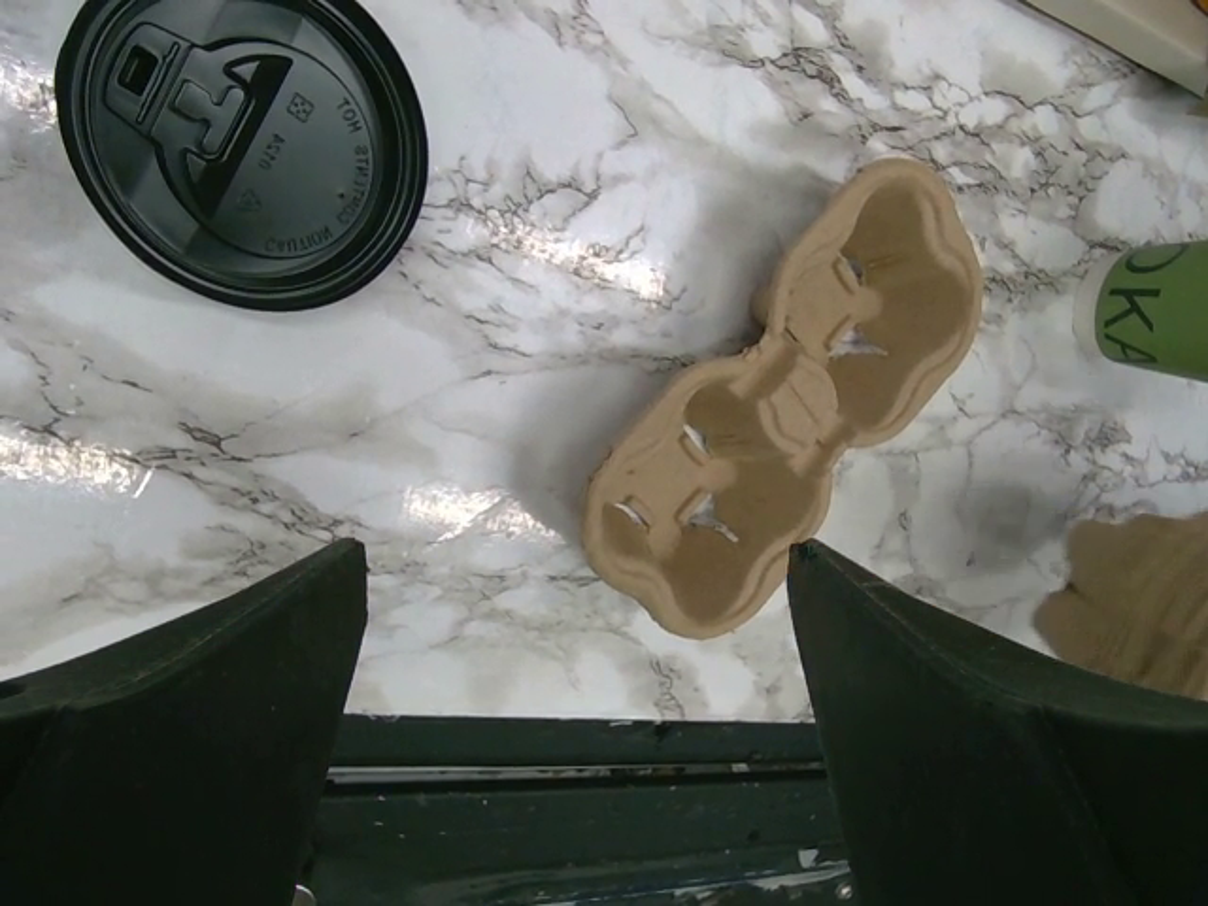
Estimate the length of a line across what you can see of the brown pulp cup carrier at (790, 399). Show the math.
Actual span ≈ 21.0 cm
Edges: (632, 595), (952, 201)
Span in the image = √((952 - 632)² + (595 - 201)²) = 508 px
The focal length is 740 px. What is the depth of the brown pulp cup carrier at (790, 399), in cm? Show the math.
Distance = focal length · actual span / span in the image = 740 · 21.0 / 508 = 30.6 cm
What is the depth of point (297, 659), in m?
0.115
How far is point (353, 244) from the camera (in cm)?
23.2
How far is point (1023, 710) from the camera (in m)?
0.066
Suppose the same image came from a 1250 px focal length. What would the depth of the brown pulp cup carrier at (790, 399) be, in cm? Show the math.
Distance = focal length · actual span / span in the image = 1250 · 21.0 / 508 = 51.7 cm
